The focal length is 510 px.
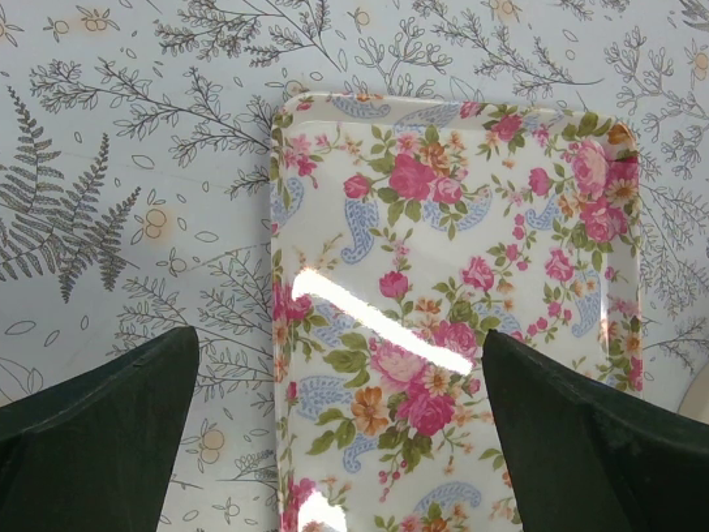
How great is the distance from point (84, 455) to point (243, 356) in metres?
0.166

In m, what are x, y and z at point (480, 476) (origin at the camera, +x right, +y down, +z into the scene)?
(0.070, 0.116, 0.279)

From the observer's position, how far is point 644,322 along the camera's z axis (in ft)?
1.046

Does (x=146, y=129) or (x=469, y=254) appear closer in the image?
(x=146, y=129)

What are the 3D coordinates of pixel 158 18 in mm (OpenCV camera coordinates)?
(-93, -117, 242)

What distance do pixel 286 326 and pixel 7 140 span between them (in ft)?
0.490

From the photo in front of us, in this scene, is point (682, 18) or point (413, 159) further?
point (682, 18)

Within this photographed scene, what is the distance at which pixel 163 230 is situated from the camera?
24.0cm

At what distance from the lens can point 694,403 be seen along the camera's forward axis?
0.320 metres

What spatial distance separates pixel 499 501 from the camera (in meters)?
0.283

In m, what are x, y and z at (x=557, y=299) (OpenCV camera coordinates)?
(0.117, 0.019, 0.296)

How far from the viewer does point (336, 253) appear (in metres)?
0.261

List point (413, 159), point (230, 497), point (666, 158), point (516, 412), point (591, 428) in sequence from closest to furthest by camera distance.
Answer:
point (591, 428), point (516, 412), point (230, 497), point (413, 159), point (666, 158)

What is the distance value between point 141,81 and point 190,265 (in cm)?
8.9

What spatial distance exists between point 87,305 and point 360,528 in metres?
0.174

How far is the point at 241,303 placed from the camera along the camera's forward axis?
0.249 metres

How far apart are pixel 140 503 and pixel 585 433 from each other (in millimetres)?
91

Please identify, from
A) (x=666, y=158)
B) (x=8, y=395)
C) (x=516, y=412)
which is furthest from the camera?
(x=666, y=158)

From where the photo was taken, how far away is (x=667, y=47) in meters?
0.329

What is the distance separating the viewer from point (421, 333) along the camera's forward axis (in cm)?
27.1

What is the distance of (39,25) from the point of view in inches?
8.97

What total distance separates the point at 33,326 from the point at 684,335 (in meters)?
0.372

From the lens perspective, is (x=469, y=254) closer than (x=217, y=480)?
No
